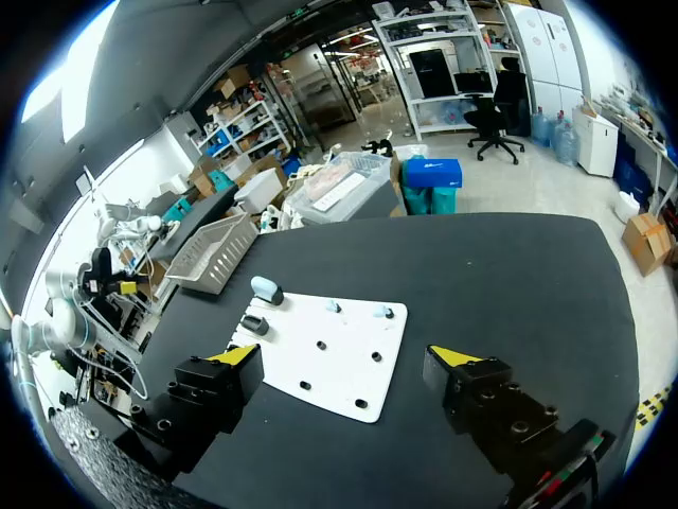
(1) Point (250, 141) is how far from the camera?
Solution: 10.7 feet
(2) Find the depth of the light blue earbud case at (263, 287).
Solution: 1.1 feet
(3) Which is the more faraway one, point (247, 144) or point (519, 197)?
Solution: Point (247, 144)
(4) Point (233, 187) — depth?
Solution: 4.6 feet
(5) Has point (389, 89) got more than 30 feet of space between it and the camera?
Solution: No
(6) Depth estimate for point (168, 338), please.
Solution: 1.6 feet
